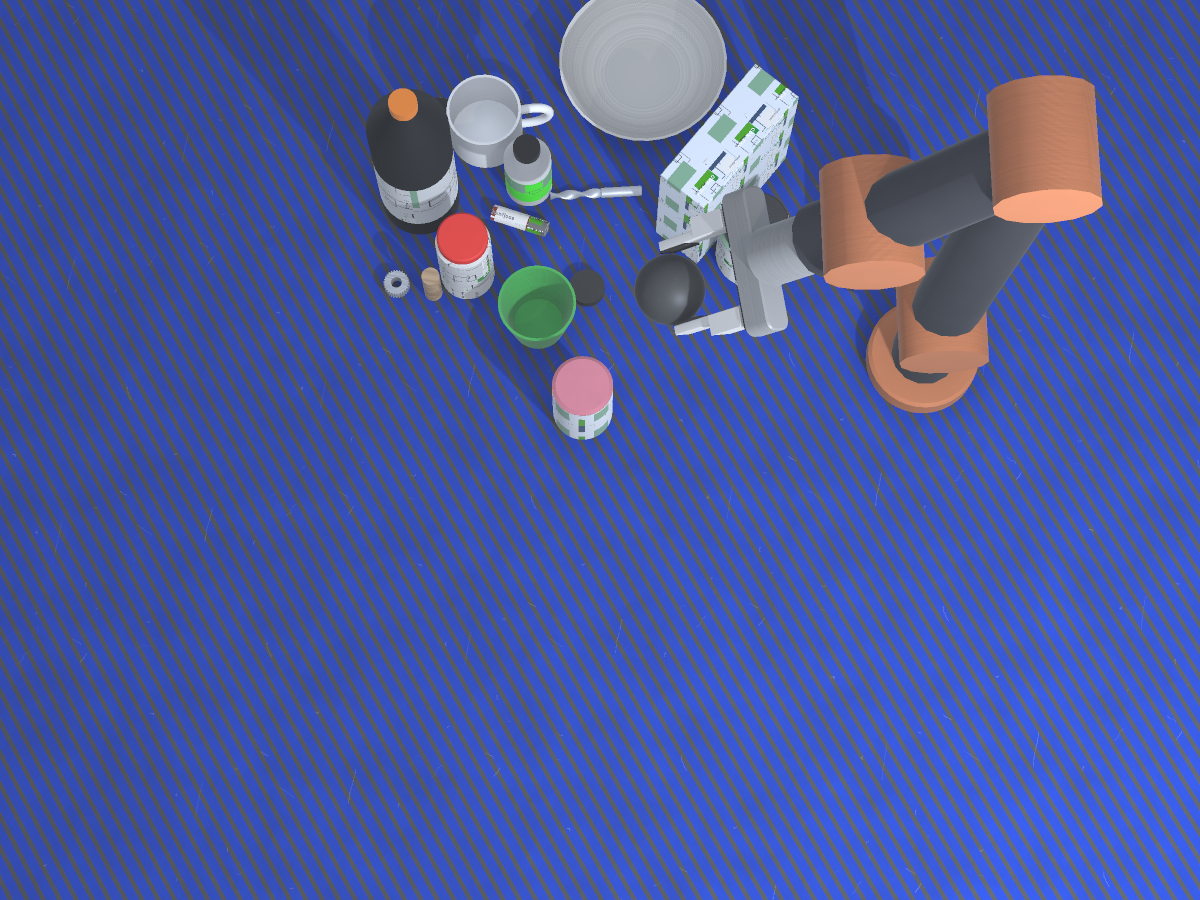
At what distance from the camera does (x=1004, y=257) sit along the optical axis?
248.8cm

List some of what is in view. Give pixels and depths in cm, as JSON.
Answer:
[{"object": "cap", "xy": [588, 287], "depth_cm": 299.8}, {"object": "cup", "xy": [537, 305], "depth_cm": 300.3}]

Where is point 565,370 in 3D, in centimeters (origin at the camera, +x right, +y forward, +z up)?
(-3.7, 286.4, 8.5)

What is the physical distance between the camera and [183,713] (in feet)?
9.523

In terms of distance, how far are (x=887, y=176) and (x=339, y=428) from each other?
809 mm

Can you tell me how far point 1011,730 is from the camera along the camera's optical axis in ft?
9.523

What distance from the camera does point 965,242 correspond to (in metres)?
2.504

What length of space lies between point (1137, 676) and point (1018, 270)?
0.476 m

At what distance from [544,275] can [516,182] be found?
110 mm

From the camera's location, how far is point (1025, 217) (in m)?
2.320

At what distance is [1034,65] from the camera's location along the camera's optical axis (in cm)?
307.4

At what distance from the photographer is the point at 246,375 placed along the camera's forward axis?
298.7 cm

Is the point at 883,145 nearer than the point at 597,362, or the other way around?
the point at 597,362

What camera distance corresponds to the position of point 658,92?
10.039 ft

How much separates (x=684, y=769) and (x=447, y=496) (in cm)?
39.9

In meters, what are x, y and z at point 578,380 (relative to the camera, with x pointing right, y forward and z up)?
(-0.023, 2.862, 0.075)
